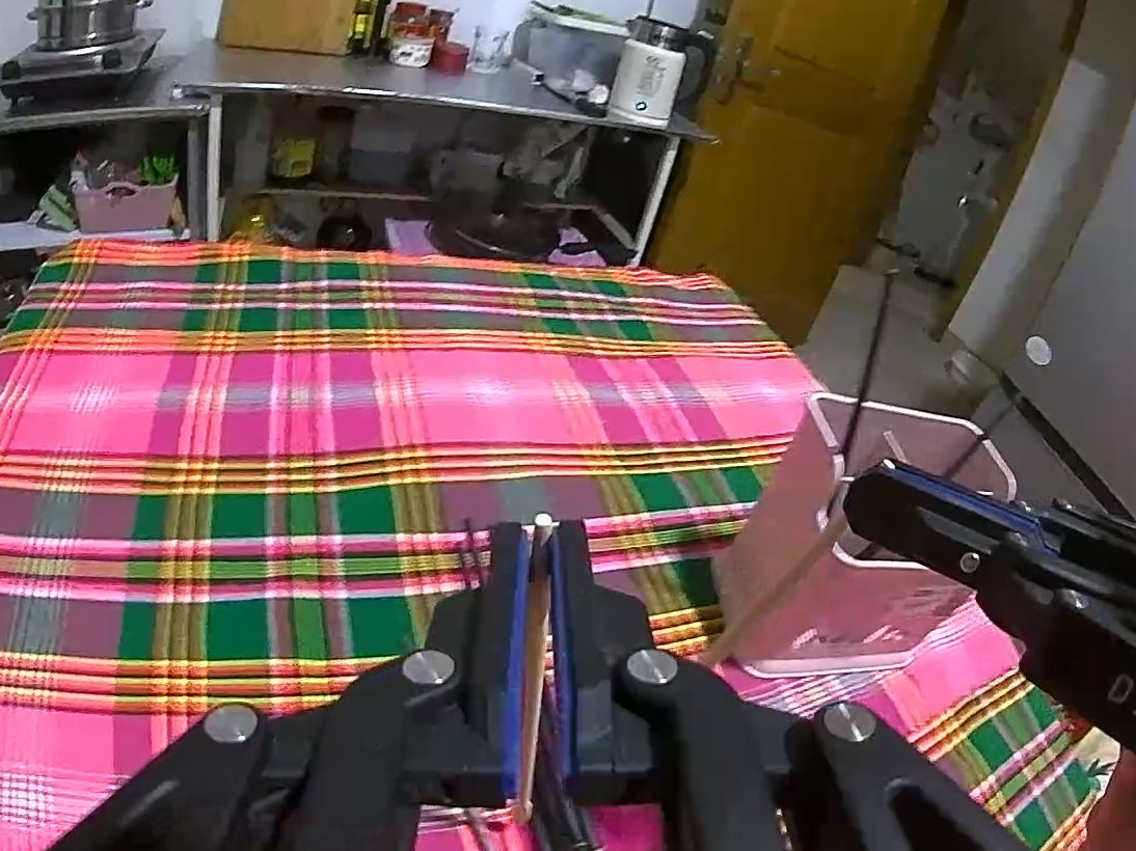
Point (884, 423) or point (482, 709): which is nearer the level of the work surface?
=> Point (884, 423)
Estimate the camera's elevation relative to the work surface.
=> Around 30.0 cm
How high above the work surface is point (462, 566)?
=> Around 0.0 cm
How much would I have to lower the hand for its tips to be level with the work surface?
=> Around 19.7 cm
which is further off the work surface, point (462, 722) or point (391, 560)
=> Point (462, 722)
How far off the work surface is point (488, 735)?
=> Around 22.2 cm
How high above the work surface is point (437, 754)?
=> Around 22.1 cm
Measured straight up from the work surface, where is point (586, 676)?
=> Around 22.5 cm
